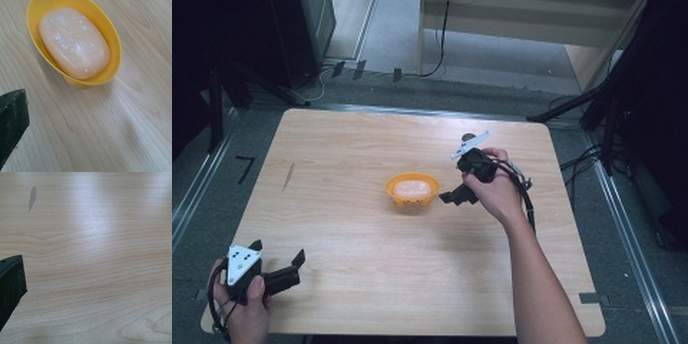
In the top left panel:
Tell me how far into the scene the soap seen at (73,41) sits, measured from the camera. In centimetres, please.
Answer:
16.1
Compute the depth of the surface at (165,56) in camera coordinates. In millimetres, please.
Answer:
194
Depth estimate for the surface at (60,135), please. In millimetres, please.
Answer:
180
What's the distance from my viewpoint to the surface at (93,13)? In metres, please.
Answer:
0.177
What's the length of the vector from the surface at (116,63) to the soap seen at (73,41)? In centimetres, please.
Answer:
5.0
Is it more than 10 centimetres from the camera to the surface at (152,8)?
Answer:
Yep.
